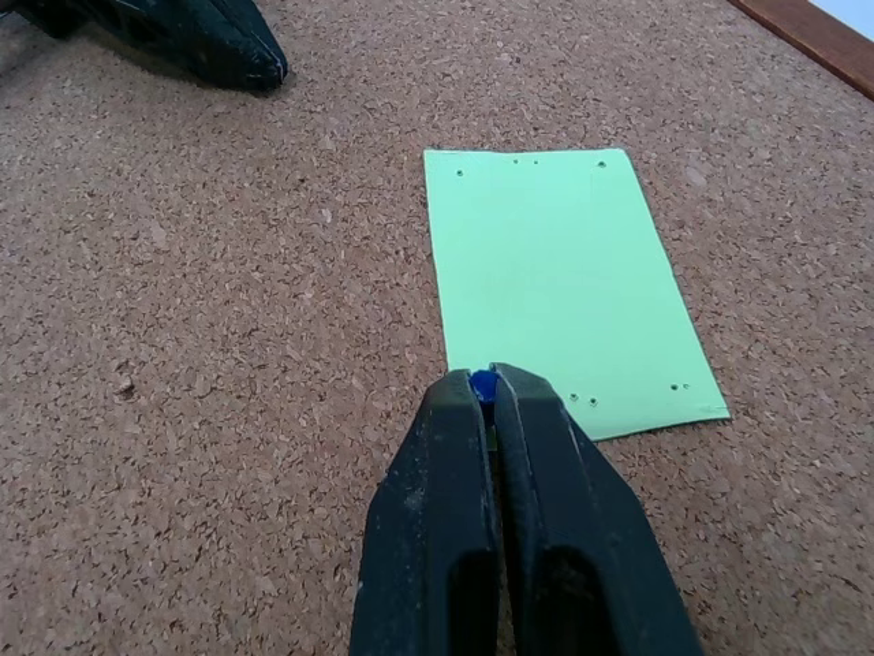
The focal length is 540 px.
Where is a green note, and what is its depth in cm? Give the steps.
Position in the image: (556, 280)
Edges: (441, 304), (670, 274)
Size in the image = √((670 − 441)² + (304 − 274)²) = 231 px
Real size ≈ 5.2 cm
Depth = focal length × real size ÷ size in the image = 540 × 5.2 ÷ 231 = 12.2 cm
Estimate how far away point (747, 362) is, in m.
0.11
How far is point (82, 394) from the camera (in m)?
0.11
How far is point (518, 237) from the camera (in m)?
0.13
